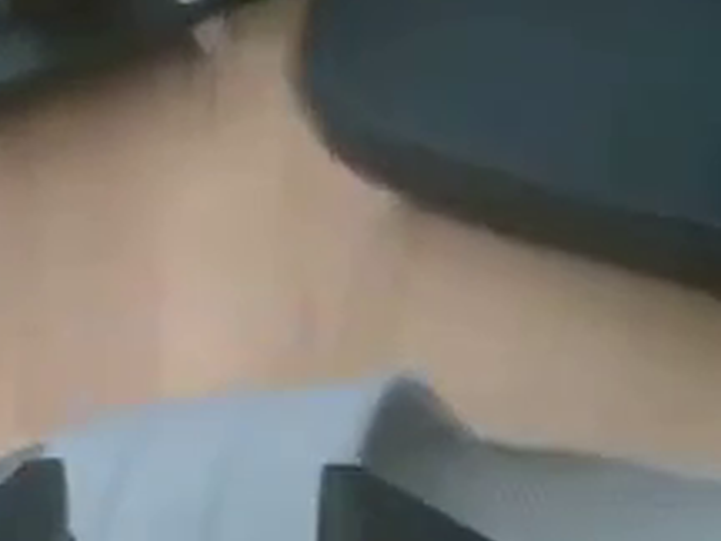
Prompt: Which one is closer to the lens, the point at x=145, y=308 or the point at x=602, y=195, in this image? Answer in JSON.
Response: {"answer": "point at x=602, y=195"}

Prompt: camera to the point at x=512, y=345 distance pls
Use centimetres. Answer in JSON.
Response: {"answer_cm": 23.9}

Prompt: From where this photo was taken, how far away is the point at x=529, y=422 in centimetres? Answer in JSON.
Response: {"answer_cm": 22.8}

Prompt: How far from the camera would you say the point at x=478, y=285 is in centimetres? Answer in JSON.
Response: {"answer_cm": 25.0}

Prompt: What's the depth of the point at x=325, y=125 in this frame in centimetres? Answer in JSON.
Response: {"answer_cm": 25.3}

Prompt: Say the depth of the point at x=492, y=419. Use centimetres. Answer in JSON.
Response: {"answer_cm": 23.1}

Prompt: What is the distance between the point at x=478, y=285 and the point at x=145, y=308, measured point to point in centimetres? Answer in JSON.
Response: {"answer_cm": 12.1}

